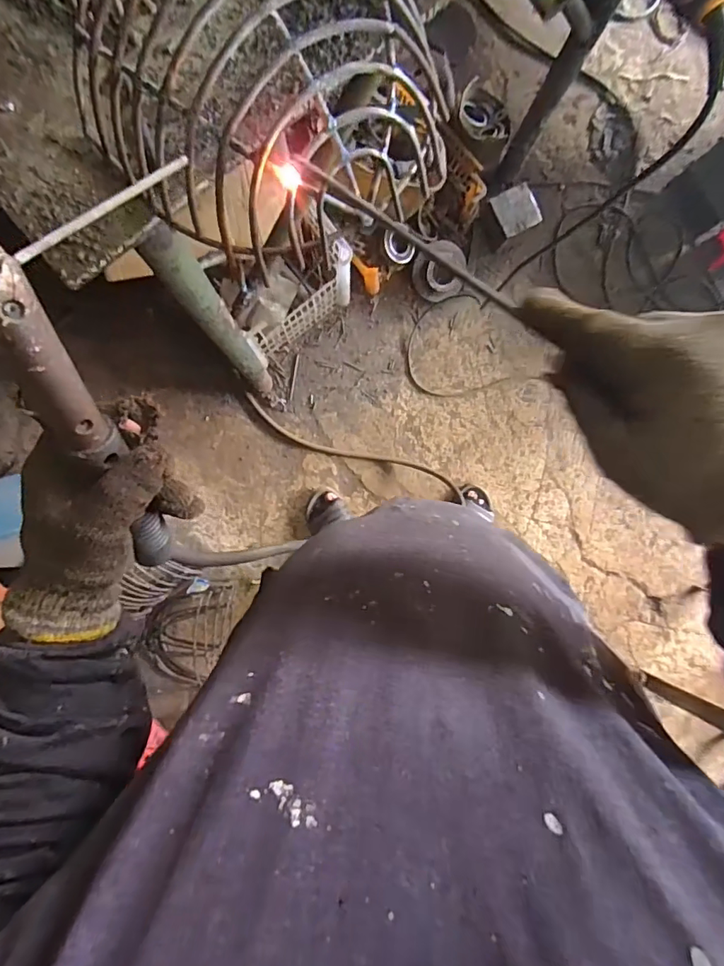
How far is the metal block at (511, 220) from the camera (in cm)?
121.2
